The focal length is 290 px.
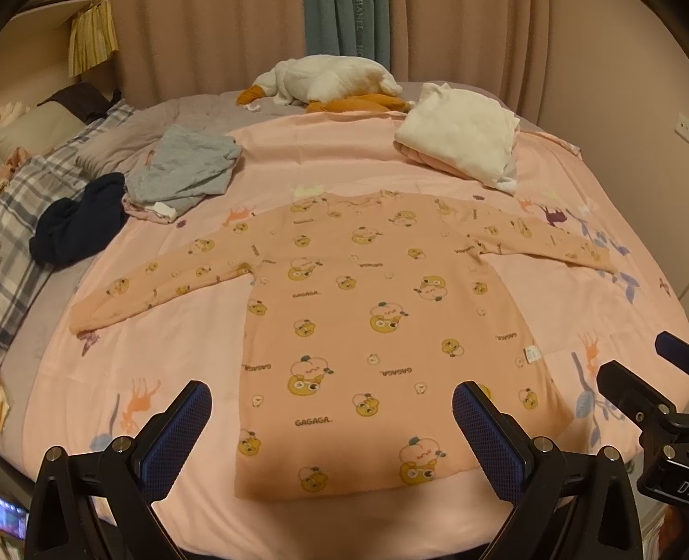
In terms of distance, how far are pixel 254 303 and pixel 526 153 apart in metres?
0.746

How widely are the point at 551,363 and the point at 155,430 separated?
385 mm

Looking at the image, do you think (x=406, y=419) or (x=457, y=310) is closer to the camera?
(x=406, y=419)

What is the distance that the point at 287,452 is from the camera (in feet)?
0.743

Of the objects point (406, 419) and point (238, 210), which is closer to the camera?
point (406, 419)

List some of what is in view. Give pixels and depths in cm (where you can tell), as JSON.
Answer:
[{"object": "pink sheet", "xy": [159, 363], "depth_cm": 28.7}, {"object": "navy garment", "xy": [80, 224]}, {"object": "grey garment", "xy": [182, 173], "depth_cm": 53.2}, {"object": "plush goose", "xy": [331, 80], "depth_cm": 68.5}]

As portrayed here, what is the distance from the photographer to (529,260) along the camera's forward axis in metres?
0.397

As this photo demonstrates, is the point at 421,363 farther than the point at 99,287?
No

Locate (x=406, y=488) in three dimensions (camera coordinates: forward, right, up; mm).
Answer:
(201, 58, -185)

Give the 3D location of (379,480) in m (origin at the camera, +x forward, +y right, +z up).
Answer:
(0.208, 0.033, -0.178)

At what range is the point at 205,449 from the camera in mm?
222

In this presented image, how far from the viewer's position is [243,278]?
38.3cm

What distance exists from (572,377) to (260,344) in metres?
0.390

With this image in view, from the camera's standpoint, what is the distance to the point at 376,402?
10.28 inches

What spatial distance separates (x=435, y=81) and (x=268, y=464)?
146.2 cm

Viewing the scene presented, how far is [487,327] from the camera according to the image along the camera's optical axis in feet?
1.040

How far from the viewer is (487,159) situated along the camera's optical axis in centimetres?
51.6

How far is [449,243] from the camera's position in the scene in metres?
0.424
